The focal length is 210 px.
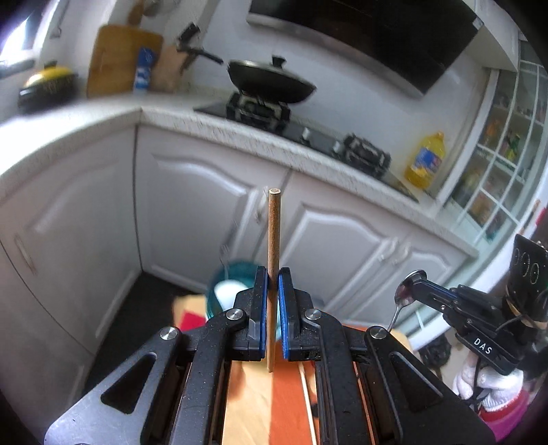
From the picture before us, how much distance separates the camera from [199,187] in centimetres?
55.6

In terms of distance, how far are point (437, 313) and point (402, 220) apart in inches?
25.98

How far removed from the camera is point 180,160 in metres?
0.514

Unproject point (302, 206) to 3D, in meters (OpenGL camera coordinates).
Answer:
(0.085, 0.048, -0.568)

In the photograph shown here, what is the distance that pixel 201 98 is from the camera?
0.719m

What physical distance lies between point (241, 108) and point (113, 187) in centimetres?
50.7

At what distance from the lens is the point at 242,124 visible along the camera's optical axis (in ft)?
1.672

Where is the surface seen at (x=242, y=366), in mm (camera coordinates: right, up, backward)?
(-50, -246, -300)

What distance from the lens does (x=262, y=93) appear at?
1.901 ft

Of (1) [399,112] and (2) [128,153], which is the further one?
(1) [399,112]

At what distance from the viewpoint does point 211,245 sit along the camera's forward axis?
0.678 meters

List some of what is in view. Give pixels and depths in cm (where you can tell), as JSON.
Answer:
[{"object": "brown wooden chopstick", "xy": [274, 233]}, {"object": "lidded black wok", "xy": [271, 80], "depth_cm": 52.1}, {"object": "metal spoon", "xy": [404, 296], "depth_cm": 16.4}, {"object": "yellow oil bottle", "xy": [426, 161], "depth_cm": 82.1}]

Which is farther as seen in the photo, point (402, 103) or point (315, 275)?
point (402, 103)

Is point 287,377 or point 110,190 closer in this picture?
point 287,377

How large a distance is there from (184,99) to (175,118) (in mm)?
288

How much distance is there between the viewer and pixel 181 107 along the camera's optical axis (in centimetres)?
50.1

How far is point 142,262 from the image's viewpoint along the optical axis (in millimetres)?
792

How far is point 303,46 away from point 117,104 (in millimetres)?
820
